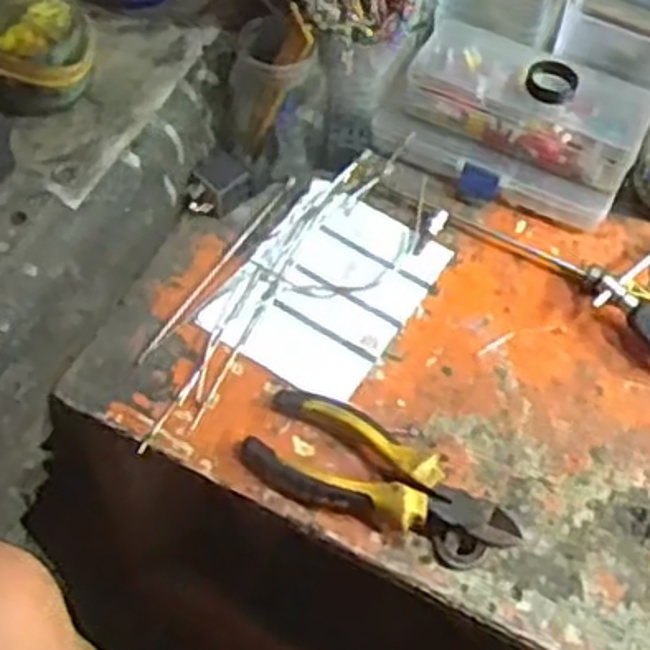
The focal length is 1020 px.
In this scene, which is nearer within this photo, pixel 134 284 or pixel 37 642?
pixel 37 642

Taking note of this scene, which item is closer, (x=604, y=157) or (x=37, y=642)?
(x=37, y=642)

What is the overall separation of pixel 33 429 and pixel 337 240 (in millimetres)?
226

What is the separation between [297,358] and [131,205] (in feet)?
0.460

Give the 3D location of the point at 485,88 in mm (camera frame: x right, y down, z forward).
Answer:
(112, -165, 696)

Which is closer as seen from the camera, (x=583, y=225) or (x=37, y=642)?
(x=37, y=642)

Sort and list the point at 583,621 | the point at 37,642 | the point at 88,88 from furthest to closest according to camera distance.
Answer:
the point at 88,88 > the point at 583,621 > the point at 37,642

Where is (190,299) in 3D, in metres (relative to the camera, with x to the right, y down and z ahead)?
(-0.086, -0.017, 0.651)

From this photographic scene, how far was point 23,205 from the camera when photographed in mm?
578

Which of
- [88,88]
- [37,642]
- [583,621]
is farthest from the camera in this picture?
[88,88]

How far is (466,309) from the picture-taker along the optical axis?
0.657 meters

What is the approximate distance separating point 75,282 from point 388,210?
22.6cm

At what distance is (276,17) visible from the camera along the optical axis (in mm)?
652

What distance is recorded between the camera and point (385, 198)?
2.296ft

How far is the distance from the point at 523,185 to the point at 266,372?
8.84 inches

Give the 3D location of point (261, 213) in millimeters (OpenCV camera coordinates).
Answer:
(-43, -76, 690)

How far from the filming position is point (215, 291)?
657mm

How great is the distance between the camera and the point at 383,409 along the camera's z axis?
62.0 centimetres

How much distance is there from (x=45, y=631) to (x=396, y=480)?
195 millimetres

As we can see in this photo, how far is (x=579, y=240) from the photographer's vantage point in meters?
0.690

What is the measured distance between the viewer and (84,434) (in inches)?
28.76

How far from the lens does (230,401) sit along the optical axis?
61.9 cm
